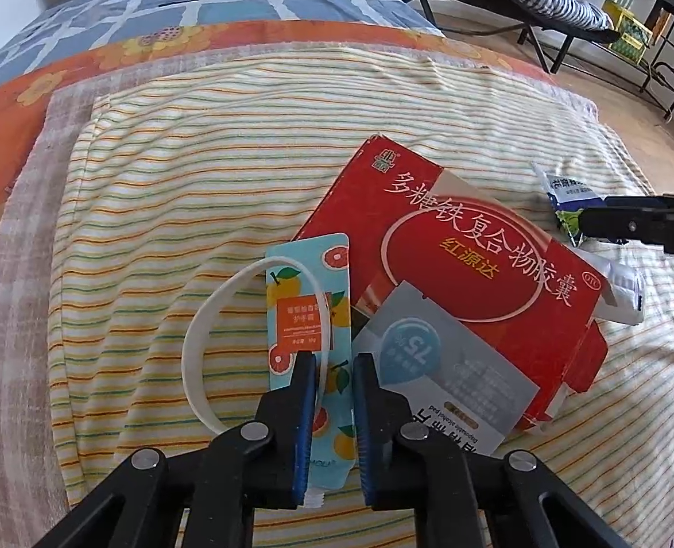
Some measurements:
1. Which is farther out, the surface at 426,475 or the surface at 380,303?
surface at 380,303
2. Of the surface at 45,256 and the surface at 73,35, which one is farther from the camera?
surface at 73,35
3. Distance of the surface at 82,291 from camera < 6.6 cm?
no
